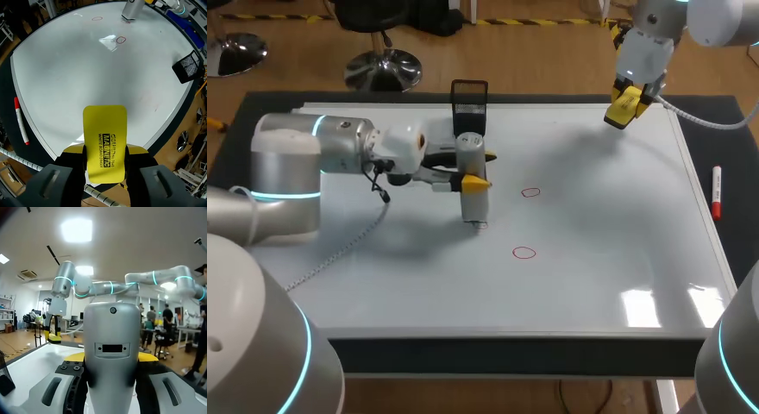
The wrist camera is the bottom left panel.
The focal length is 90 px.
> How far would I have to move to get from pixel (81,278) to the probe at (112,349) in a straight line? (in inches) Roughly is fine.
About 17 inches
> How far would I have to move to get from pixel (140,265) to pixel (136,314) in a straight line? (in inches) Roughly is fine.
About 118 inches
> How far would I have to move to get from pixel (49,274) to pixel (98,285) in a straight line? (in inches) Roughly is fine.
About 147 inches
> How far would I have to move to get from pixel (100,358) to pixel (166,261) in a straight line? (in inches) Roughly is fine.
About 116 inches
> Which one is closer up, pixel (140,265) or the probe at (112,349)?
The probe at (112,349)
> How far does pixel (166,261) lie from the point of view of this shot? (in inches) Roughly is fine.
About 74 inches
> Looking at this photo, is pixel (81,278) or pixel (136,314) farther from where the picture was taken?
Pixel (81,278)
> Guess how far pixel (98,285) is from the lens. (in inches) Roughly is fine.
About 22 inches
